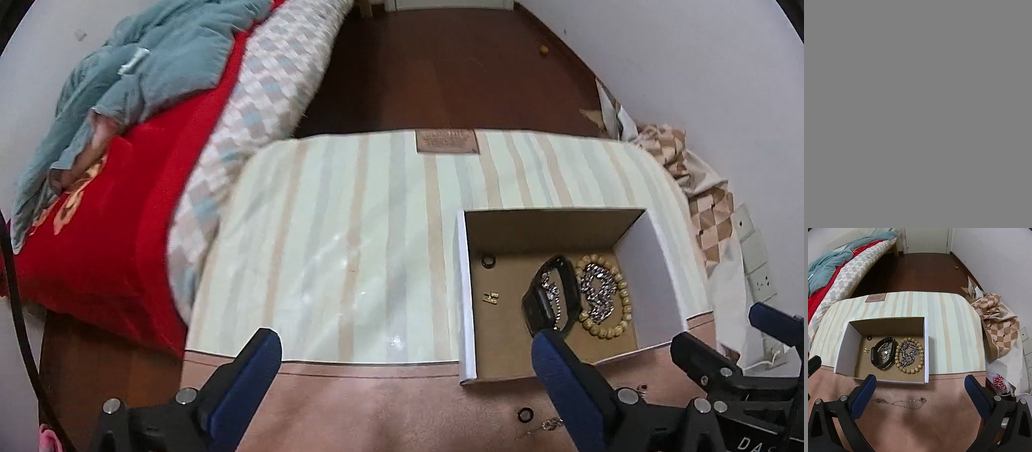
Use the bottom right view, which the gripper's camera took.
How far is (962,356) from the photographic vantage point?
234 mm

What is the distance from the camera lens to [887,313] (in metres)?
0.295

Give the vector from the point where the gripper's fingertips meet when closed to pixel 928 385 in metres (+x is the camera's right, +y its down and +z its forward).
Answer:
(0.016, 0.052, 0.081)

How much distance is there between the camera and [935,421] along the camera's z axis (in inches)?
6.75

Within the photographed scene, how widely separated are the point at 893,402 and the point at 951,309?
0.930ft

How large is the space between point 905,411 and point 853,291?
682mm

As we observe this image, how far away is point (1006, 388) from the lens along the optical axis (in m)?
0.397

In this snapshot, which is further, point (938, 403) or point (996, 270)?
point (996, 270)

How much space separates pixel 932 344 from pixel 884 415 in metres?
0.199

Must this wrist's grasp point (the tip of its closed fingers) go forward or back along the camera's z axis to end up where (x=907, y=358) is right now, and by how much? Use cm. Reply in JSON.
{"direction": "forward", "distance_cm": 10.5}

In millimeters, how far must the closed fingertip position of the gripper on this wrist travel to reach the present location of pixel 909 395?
105

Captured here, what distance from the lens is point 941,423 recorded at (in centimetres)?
16.9

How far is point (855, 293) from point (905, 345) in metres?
1.264

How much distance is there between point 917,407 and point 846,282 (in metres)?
0.665

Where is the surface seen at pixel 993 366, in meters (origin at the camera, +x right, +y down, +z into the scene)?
(0.450, 0.157, 0.521)

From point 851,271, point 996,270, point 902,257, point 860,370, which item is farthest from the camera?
point 902,257

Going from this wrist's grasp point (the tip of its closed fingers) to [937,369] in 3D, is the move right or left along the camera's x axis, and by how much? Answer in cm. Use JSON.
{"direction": "right", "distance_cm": 3.5}

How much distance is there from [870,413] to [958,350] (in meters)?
0.256

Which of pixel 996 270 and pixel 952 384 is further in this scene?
pixel 996 270

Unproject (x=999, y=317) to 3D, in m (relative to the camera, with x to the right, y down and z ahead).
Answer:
(0.504, -0.149, 0.527)

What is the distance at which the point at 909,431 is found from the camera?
6.32 inches

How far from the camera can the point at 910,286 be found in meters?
1.057

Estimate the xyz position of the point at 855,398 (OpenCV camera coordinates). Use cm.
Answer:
(-5.0, 4.4, 6.0)

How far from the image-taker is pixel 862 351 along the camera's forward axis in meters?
0.244

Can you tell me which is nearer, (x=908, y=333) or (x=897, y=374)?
(x=897, y=374)

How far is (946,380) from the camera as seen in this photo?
0.212 metres

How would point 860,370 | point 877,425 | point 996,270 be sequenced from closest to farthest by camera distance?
point 877,425 < point 860,370 < point 996,270
